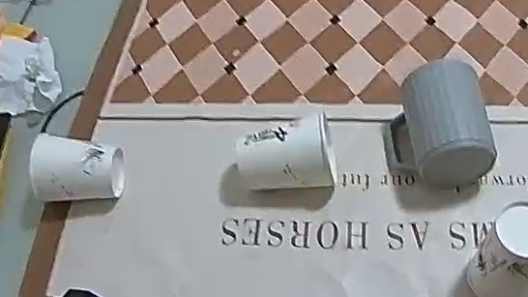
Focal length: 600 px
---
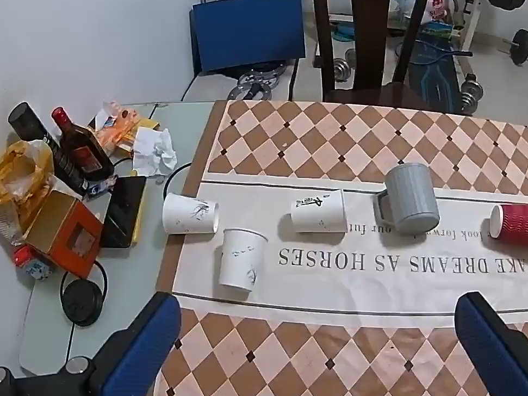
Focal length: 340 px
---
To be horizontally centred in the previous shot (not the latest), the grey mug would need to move left.
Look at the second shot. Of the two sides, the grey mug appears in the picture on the right.
